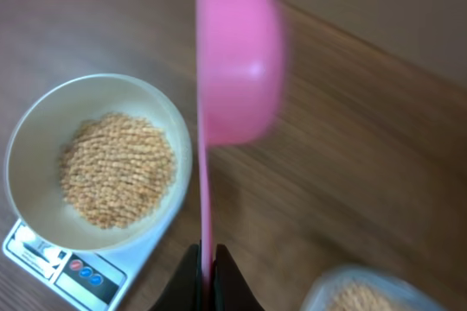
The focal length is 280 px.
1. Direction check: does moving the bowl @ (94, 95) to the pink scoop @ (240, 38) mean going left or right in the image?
Right
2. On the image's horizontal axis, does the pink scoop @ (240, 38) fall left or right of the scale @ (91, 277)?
Right
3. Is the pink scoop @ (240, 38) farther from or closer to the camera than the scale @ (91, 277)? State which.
Closer
